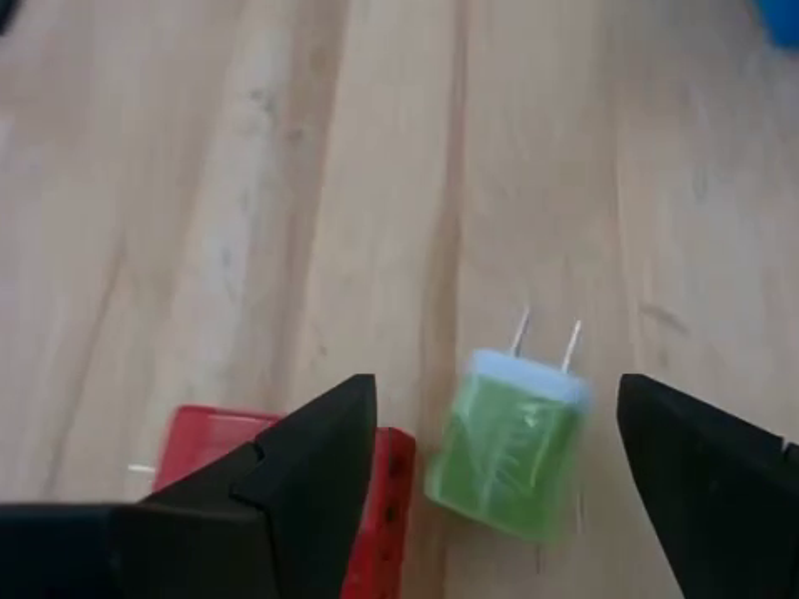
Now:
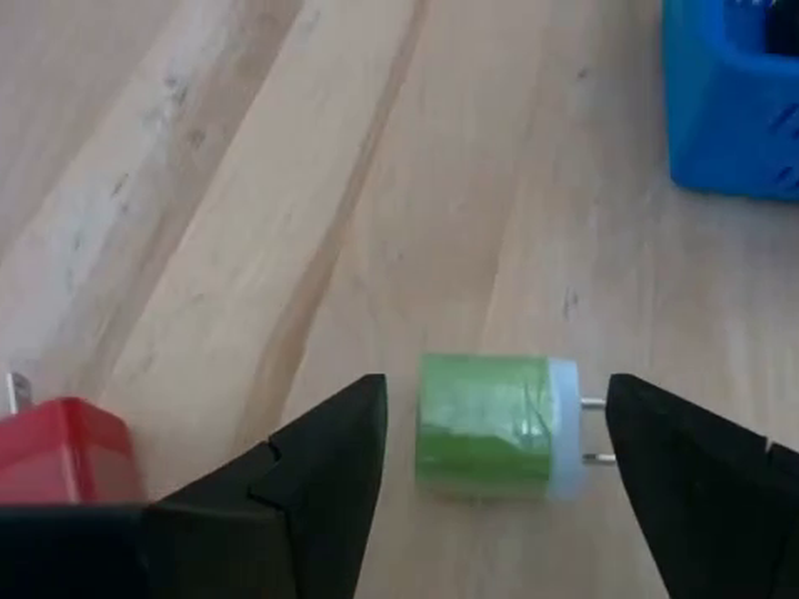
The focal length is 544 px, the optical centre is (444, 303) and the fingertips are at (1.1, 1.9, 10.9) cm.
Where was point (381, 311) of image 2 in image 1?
[518, 253]
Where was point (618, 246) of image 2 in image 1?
[733, 127]
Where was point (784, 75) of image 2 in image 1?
out of view
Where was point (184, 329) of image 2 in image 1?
[344, 310]
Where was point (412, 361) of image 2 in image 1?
[562, 291]
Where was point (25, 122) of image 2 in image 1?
[148, 168]
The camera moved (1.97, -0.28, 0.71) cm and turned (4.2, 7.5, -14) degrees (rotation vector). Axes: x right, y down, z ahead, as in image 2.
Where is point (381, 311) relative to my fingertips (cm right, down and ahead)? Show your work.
Match in image 1: (518, 253)
Lens distortion: small
Corrected for the turn = (518, 253) rotated by (-4.2, -7.5, 14) degrees = (452, 303)
Shift in x = 452 − 381 = 71 px
Pixels from centre = 452 − 444 = 8 px
Depth = (focal length × move right − pixels from centre × move ahead) / shift = (544 × 1.97 − 8 × 0.71) / 71 = (1071.68 − 5.68) / 71 = 1066 / 71 = 15.0 cm
Right of the camera = (x − centre x) × depth / focal length = (381 − 444) × 15.0 / 544 = -1.7 cm
Down from the camera = (y − centre y) × depth / focal length = (311 − 303) × 15.0 / 544 = 0.2 cm
Offset = (right, down, depth) − fingertips = (-1.7, 0.2, 15.0) − (1.1, 1.9, 10.9) = (-2.8, -1.7, 4.1) cm
If I closed now, would that point be between the fingertips? no
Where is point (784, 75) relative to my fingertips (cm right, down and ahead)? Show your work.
Match in image 1: out of view, so can't triangulate
Depth by eye ≈ 12.0 cm
Right of the camera = (x − centre x) × depth / focal length = (784 − 444) × 12.0 / 544 = 7.5 cm
Down from the camera = (y − centre y) × depth / focal length = (75 − 303) × 12.0 / 544 = -5.0 cm
Offset = (right, down, depth) − fingertips = (7.5, -5.0, 12.0) − (1.1, 1.9, 10.9) = (6.4, -6.9, 1.1) cm
If I closed now, would that point be between the fingertips? no
